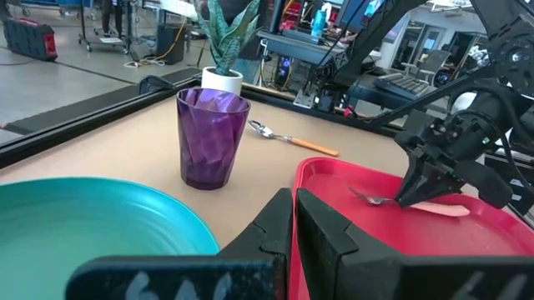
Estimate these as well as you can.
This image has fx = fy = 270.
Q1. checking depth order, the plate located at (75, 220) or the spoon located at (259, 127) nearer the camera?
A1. plate

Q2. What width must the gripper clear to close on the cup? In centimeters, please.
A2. 7.6

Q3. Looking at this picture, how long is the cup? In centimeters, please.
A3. 13.5

